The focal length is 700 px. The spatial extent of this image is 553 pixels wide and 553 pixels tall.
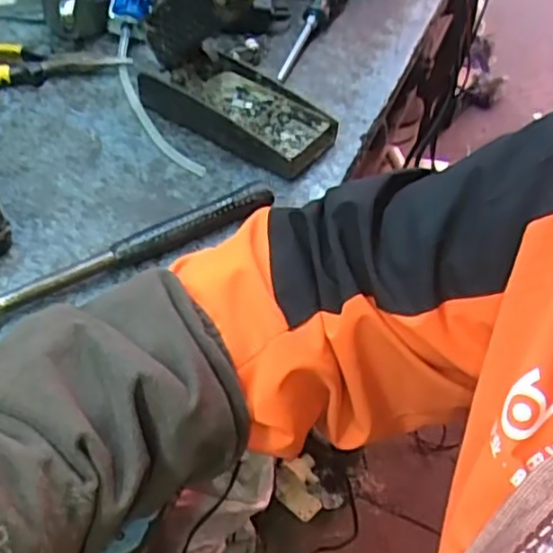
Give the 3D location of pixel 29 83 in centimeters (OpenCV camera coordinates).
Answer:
(-22.2, -17.3, 62.1)

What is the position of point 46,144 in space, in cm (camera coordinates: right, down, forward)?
(-18.9, -10.9, 56.9)

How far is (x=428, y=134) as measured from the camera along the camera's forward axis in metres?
1.076

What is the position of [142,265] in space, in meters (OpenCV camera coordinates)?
(-0.093, -0.008, 0.485)

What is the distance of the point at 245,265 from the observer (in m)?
0.370

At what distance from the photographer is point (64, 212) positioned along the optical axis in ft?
1.693

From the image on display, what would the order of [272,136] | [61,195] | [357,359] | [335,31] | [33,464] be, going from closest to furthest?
[33,464] < [357,359] < [61,195] < [272,136] < [335,31]

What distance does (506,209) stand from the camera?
31.8cm

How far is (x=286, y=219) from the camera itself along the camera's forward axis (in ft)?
1.298

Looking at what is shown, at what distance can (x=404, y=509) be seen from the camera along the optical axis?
47.20 inches

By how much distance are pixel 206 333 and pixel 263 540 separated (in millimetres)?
847

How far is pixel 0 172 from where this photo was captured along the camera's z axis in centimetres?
53.7

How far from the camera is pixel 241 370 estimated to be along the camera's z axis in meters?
0.358

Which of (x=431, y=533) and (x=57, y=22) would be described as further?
(x=431, y=533)

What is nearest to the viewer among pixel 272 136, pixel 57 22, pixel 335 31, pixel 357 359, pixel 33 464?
pixel 33 464

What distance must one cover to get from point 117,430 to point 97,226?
0.237 meters

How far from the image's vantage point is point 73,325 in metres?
0.319

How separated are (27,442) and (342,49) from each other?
1.791 feet

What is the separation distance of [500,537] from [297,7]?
2.152 ft

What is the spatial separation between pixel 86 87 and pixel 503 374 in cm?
46.9

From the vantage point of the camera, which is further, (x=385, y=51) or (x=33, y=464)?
(x=385, y=51)

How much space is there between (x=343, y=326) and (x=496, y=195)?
10.0 centimetres

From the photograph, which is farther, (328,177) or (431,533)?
(431,533)
